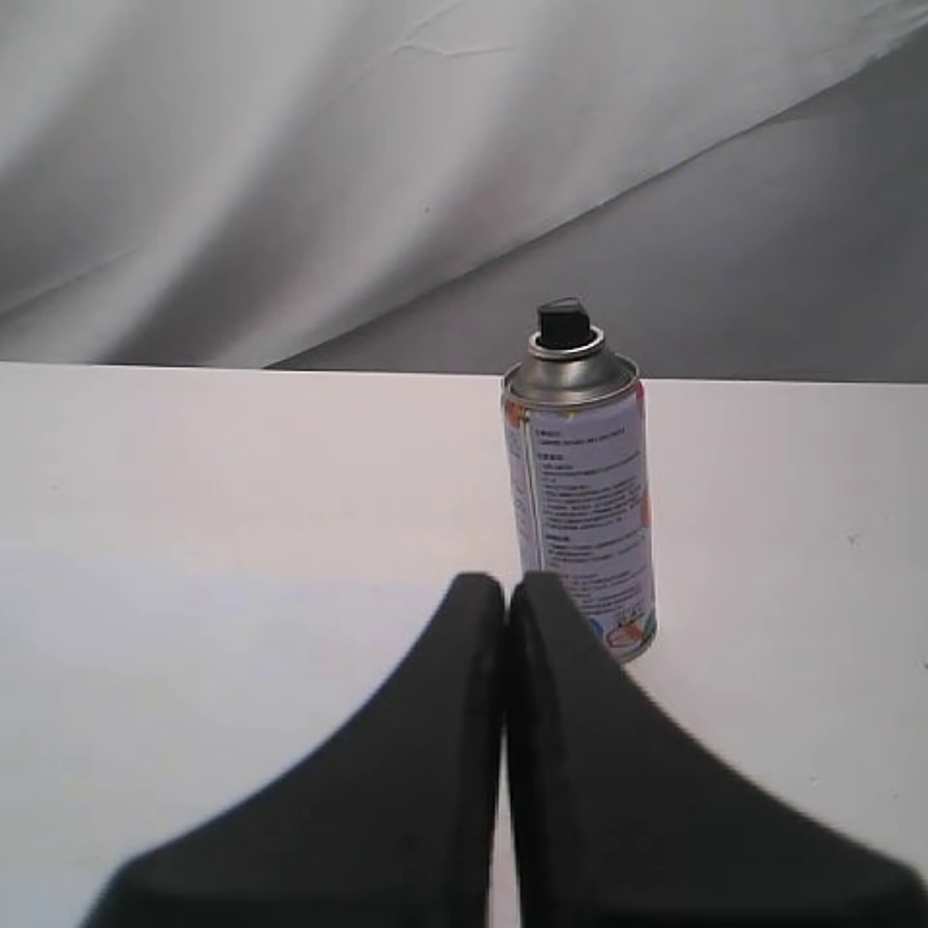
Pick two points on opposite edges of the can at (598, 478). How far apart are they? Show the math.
True span ≈ 5.7 cm
Edge pixels: (513, 484), (646, 476)
Apparent span = √((646 − 513)² + (484 − 476)²) = 133 px
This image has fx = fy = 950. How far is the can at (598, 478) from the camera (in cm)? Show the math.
Distance = focal length × true span ÷ apparent span = 950 × 5.7 ÷ 133 = 40.7 cm
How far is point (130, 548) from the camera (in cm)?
57.0
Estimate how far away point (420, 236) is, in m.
1.010
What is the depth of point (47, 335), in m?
1.213
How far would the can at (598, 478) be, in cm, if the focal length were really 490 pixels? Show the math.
Distance = focal length × true span ÷ apparent span = 490 × 5.7 ÷ 133 = 21.0 cm
